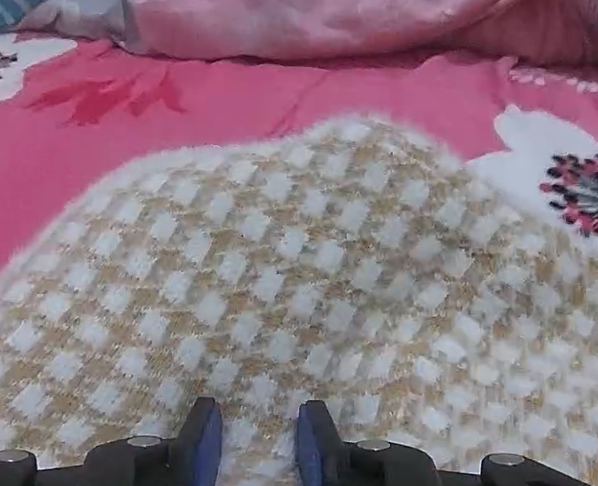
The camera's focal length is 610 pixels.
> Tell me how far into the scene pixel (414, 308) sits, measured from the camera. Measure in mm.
Pixel (414, 308) sits about 132 mm away.
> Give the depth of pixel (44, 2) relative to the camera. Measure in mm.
Depth: 550 mm.
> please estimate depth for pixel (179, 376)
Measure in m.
About 0.12 m.
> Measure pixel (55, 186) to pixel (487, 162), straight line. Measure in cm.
approx 27 cm
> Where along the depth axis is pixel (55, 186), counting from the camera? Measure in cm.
Around 33 cm.
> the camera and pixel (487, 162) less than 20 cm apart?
no
